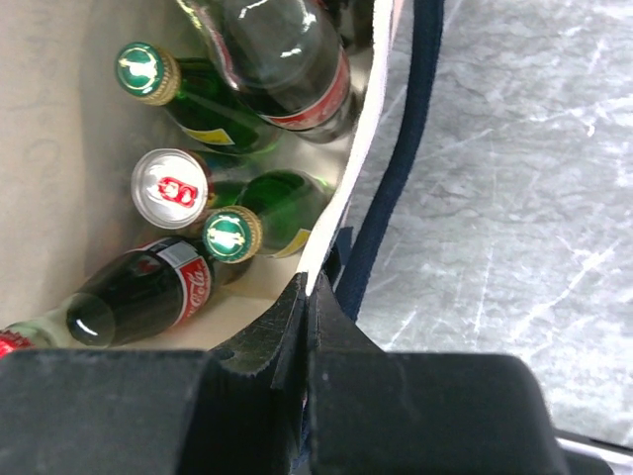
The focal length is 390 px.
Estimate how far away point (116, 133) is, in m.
0.252
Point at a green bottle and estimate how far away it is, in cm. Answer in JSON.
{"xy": [278, 208], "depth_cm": 25.3}
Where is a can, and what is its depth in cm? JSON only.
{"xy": [176, 182], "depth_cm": 24.6}
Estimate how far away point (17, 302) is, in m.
0.197
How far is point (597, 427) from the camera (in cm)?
37.2
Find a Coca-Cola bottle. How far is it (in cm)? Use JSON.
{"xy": [278, 53], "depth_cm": 15.7}
